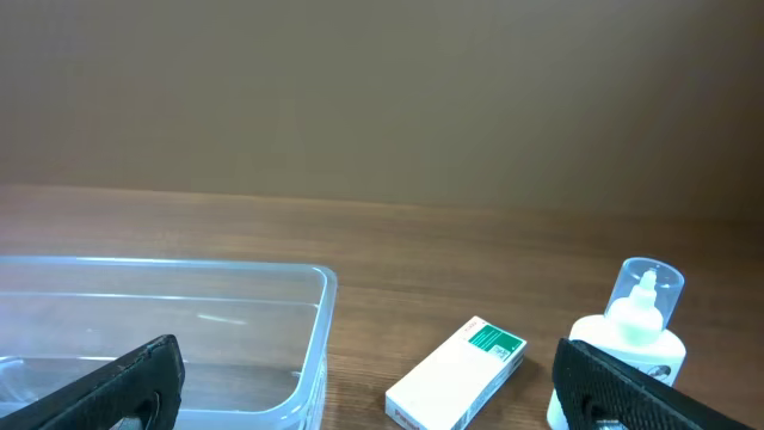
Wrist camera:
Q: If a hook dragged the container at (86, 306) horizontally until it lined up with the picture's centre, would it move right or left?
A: right
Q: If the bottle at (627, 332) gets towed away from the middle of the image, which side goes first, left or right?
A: right
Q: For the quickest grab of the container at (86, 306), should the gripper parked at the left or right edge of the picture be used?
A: left
